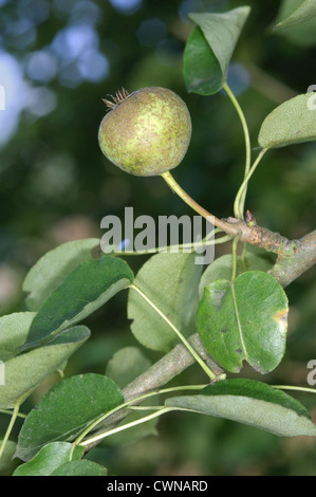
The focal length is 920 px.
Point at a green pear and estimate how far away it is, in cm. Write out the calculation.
Pixel: (146, 131)
Endpoints: (101, 149), (188, 113)
Apparent span = sqrt((188 - 101)^2 + (149 - 113)^2) = 94 px
Real span: about 3.2 cm
Depth = focal length * real span / apparent span = 920 * 3.2 / 94 = 31.3 cm
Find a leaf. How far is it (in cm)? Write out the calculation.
Pixel: (79, 296)
Endpoints: (22, 347), (124, 261)
Apparent span = sqrt((124 - 22)^2 + (347 - 261)^2) = 133 px
Real span: about 4.3 cm
Depth = focal length * real span / apparent span = 920 * 4.3 / 133 = 29.7 cm
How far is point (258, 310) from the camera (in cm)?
30.0
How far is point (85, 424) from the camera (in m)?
0.305
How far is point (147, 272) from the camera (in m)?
0.358
